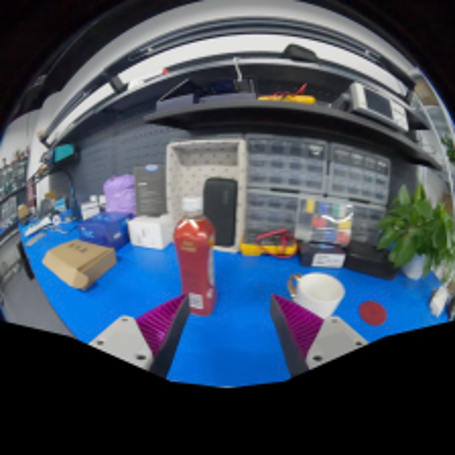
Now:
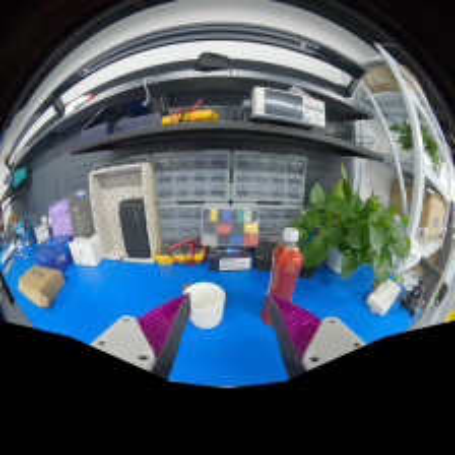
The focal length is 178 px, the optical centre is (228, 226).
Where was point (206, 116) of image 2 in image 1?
[308, 101]
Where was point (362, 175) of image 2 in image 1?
[425, 186]
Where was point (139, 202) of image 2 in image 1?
[231, 181]
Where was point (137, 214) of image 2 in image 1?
[227, 194]
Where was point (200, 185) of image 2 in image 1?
[296, 174]
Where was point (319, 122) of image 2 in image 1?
[404, 126]
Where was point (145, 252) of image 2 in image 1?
[228, 240]
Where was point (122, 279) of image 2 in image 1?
hidden
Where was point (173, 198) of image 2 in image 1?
[266, 183]
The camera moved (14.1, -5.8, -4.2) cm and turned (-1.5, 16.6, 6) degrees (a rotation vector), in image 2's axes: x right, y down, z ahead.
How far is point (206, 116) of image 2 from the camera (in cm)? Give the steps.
Same point in image 1: (308, 101)
Lens distortion: too large to triangulate
Depth ≈ 44.4 cm
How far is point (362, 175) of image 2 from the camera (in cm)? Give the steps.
Same point in image 1: (425, 186)
Lens distortion: too large to triangulate
Depth ≈ 75.4 cm
